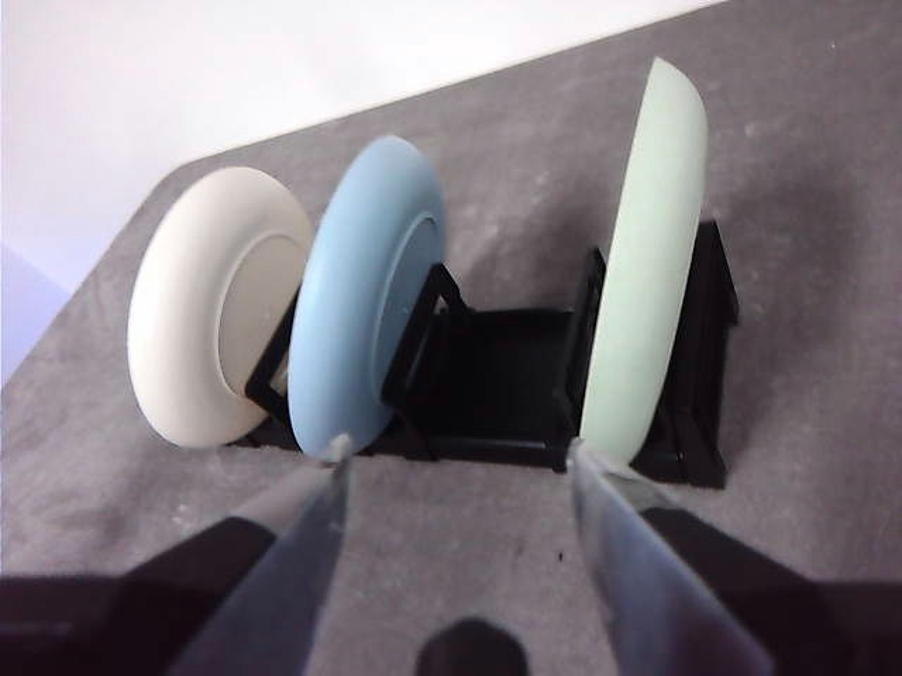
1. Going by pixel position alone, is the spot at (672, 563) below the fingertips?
yes
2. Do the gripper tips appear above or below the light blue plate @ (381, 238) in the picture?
below
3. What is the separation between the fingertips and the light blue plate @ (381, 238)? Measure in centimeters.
20 centimeters
